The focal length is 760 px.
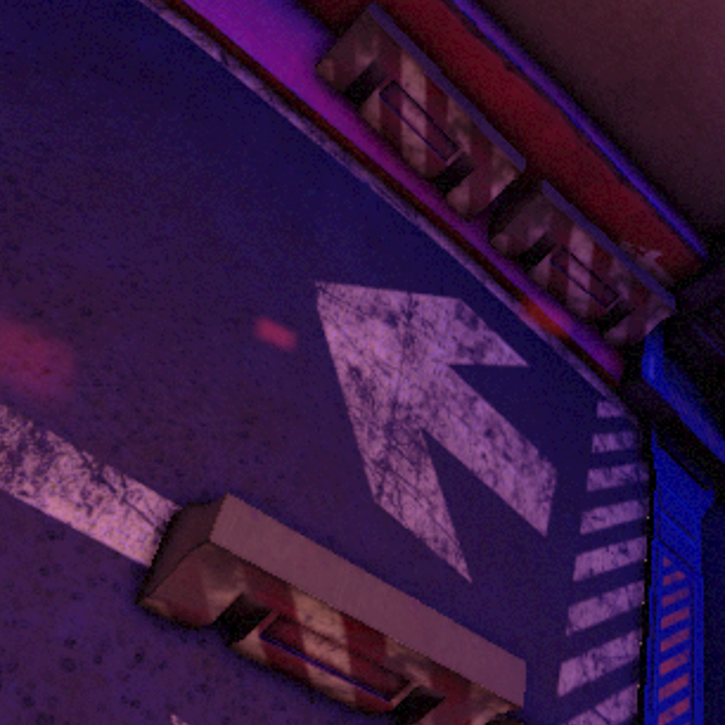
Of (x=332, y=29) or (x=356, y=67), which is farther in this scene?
(x=332, y=29)

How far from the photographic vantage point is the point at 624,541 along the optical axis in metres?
8.19

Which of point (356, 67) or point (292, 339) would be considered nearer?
point (292, 339)

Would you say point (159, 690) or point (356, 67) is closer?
point (159, 690)

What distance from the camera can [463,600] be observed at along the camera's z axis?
20.8 feet

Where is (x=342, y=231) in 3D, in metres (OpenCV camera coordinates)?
(-0.19, -1.34, 7.59)

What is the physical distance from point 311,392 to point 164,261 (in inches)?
62.0

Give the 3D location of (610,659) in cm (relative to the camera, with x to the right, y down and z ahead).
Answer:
(233, 277, 716)

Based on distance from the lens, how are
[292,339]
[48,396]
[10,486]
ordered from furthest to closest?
[292,339] → [48,396] → [10,486]

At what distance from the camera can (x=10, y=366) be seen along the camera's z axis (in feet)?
15.9

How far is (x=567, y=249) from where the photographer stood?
9003 mm

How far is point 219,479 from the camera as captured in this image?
17.8 feet

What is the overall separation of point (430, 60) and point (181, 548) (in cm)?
611

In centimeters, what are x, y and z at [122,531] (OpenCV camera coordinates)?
(-148, 104, 482)

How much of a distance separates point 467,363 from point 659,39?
15.2 feet

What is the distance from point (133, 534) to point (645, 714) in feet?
16.5

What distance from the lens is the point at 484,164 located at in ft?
28.0

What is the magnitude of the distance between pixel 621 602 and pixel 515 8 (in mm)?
6846

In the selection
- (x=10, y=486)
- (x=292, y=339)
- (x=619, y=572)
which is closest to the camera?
(x=10, y=486)

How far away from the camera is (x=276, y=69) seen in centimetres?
791

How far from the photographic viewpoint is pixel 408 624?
4.82 m

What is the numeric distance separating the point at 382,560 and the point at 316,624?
4.41 feet

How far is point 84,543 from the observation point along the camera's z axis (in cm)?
464
